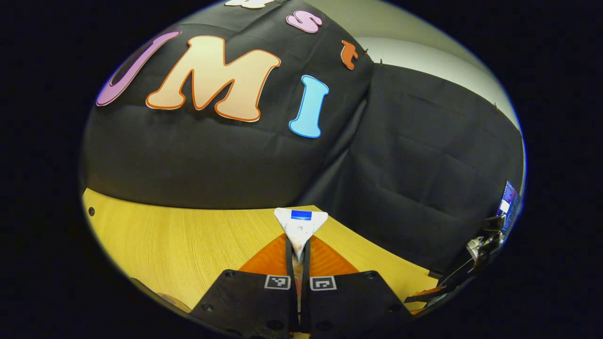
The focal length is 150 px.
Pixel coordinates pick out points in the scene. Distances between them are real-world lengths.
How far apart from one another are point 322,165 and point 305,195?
183 millimetres

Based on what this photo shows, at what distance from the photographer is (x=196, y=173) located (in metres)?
0.371

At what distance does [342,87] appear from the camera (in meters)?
0.589

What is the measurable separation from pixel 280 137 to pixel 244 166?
0.169 metres

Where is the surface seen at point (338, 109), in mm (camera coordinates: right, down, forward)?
(164, -326, 622)

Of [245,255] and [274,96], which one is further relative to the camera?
[274,96]

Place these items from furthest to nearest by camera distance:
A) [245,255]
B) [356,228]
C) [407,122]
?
[356,228]
[407,122]
[245,255]

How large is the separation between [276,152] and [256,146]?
0.081 metres

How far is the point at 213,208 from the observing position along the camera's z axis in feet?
1.486

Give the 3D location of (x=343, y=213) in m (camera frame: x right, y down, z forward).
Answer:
(0.238, 0.268, 0.813)

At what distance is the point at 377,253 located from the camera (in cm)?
44.4

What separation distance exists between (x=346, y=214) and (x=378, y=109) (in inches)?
27.74

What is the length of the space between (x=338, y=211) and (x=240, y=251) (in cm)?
63.4

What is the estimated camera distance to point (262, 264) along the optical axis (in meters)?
0.081

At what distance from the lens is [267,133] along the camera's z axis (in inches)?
18.57

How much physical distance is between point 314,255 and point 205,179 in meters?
0.434

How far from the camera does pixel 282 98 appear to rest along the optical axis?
0.447 meters

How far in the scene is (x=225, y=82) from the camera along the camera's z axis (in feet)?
1.013

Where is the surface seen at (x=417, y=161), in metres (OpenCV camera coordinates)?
(0.548, -0.057, 0.563)

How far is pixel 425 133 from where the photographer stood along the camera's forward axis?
53.6cm

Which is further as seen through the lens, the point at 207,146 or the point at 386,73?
the point at 386,73

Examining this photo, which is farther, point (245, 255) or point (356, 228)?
point (356, 228)

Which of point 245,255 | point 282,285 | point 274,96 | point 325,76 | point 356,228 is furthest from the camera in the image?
point 356,228
